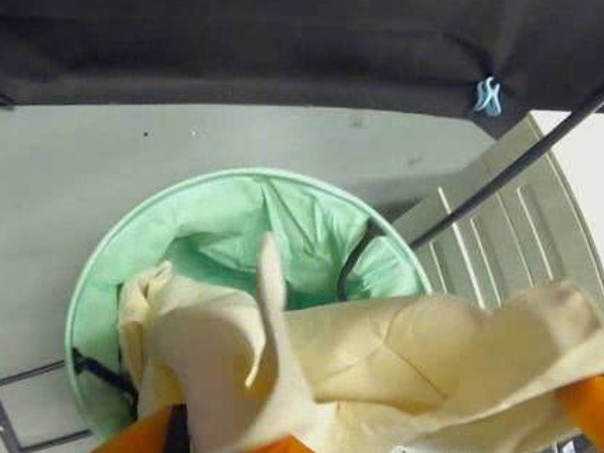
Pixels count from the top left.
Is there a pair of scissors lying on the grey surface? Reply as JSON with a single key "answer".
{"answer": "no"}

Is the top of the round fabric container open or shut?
Open

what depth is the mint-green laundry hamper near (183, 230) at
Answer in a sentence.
The mint-green laundry hamper near (183, 230) lies at roughly 20.3 inches from the camera.

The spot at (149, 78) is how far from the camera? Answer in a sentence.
The distance between the lens and the spot at (149, 78) is 38.7 inches.

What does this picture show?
A cream-coloured cloth is held by an orange-tipped gripper over an open, round, mint-green fabric basket with black handles.

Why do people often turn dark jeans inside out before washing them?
It helps keep the colour on the outside from fading.

